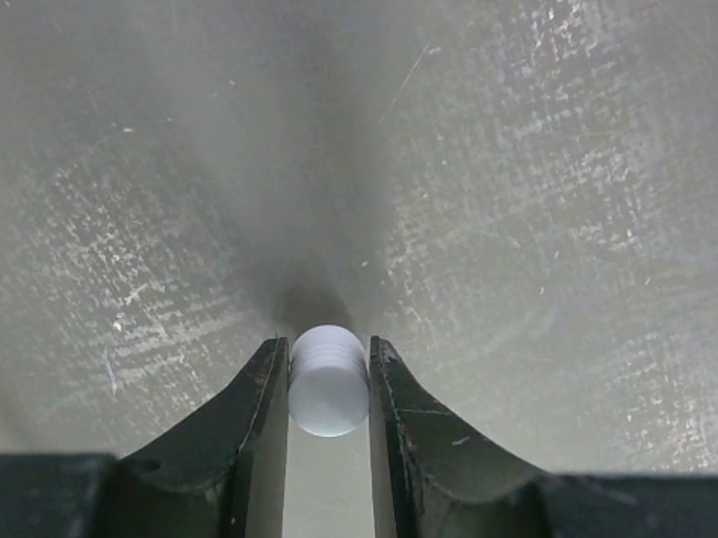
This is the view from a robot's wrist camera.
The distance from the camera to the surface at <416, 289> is 15.9cm.
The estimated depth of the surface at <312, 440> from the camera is 17.4cm.
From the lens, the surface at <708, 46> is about 14.4cm away.
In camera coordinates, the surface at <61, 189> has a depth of 13.8cm.
